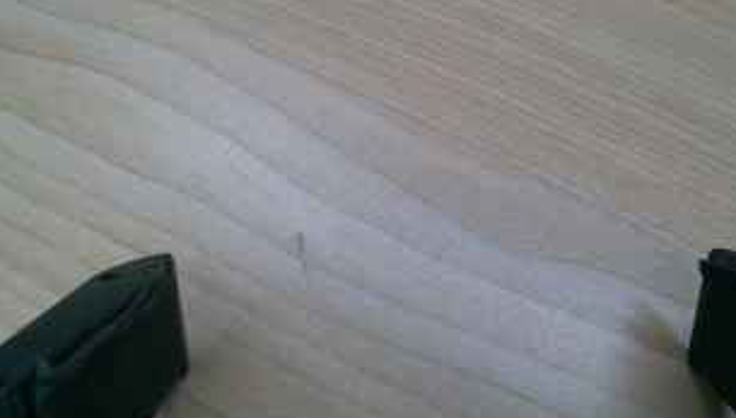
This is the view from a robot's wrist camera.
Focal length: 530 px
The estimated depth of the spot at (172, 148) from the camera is 12 cm.
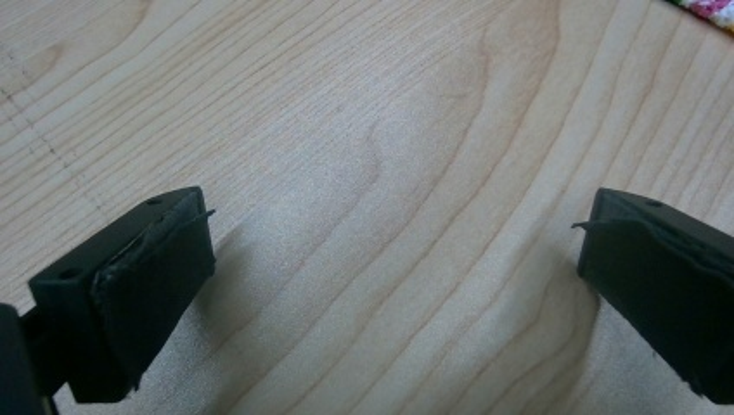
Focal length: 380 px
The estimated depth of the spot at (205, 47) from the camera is 13 cm.
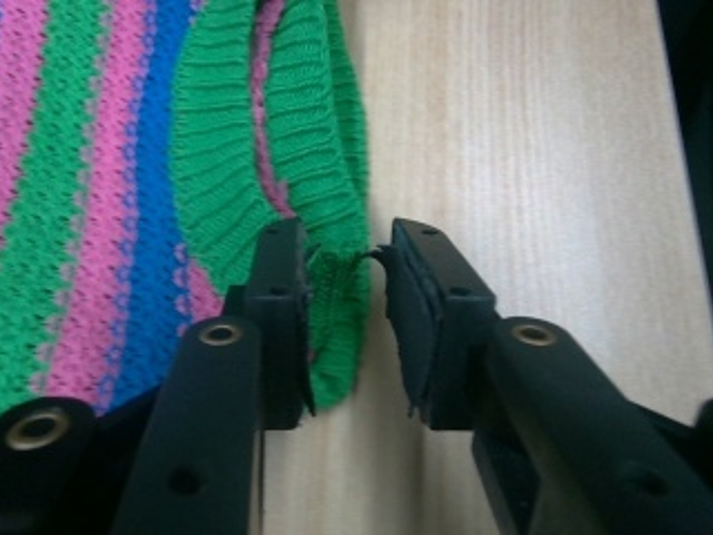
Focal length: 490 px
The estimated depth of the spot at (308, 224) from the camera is 11 cm.
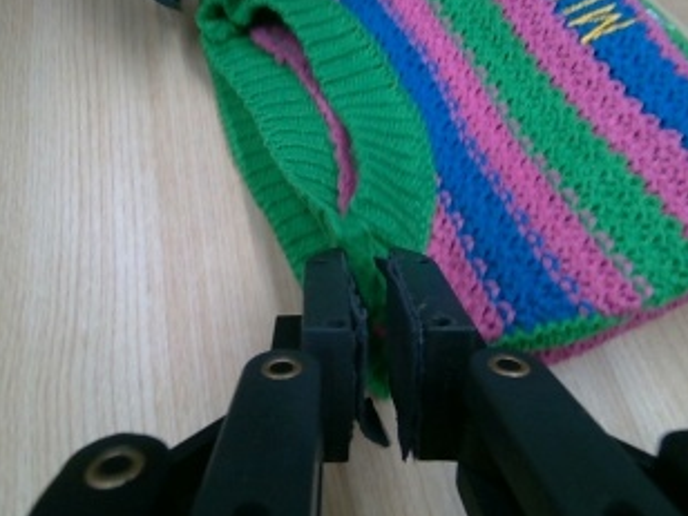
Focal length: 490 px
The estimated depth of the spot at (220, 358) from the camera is 12 cm.
